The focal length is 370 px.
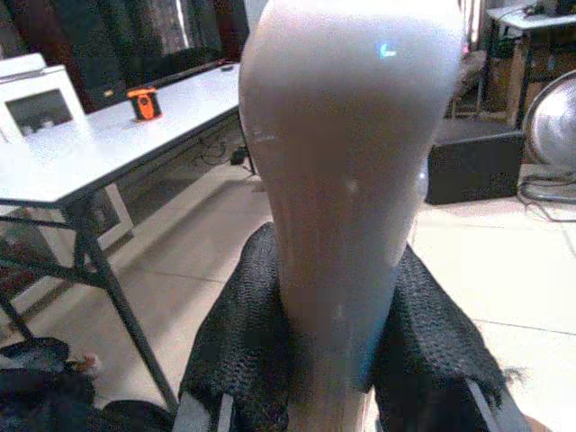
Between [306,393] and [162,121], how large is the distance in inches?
41.02

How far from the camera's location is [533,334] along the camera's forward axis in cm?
99.3

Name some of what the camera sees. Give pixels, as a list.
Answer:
- short broom handle (346, 179)

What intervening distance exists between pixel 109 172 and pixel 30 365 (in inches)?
26.44

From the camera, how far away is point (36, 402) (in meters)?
0.868

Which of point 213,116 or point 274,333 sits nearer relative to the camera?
point 274,333

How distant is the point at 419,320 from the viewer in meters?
0.065

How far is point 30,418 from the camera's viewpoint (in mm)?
828

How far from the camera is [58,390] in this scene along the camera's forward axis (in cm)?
92.1

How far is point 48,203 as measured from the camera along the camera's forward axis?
2.000ft

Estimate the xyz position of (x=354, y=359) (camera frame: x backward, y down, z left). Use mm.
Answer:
(-65, 25, -11)

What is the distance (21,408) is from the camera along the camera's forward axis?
2.780 ft

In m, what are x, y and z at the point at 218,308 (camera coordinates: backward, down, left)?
(-0.068, 0.016, 0.013)

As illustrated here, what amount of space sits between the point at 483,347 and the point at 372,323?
0.063ft

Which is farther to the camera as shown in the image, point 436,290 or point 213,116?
point 213,116

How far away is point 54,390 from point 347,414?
1.093 metres

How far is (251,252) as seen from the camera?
0.076 m
